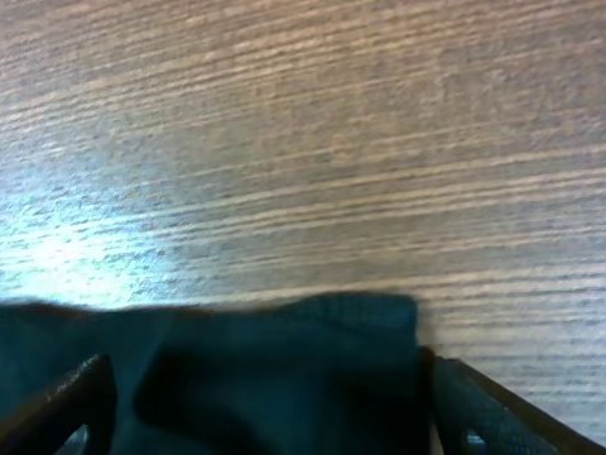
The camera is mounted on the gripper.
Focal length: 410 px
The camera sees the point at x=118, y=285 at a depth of 12 cm.
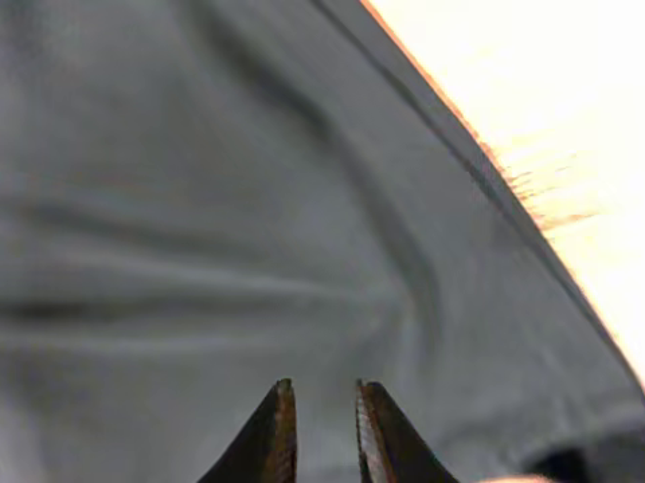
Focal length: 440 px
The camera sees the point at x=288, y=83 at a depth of 13 cm.
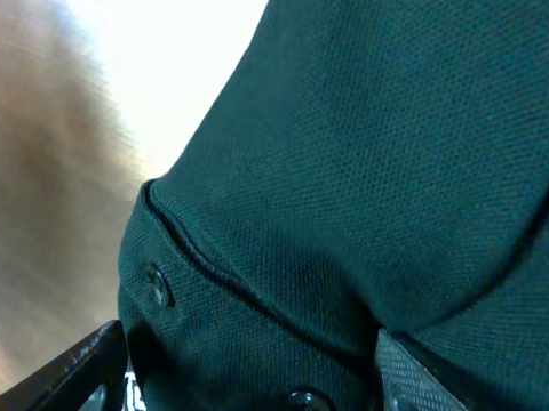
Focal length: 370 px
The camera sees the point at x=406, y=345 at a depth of 8 cm.
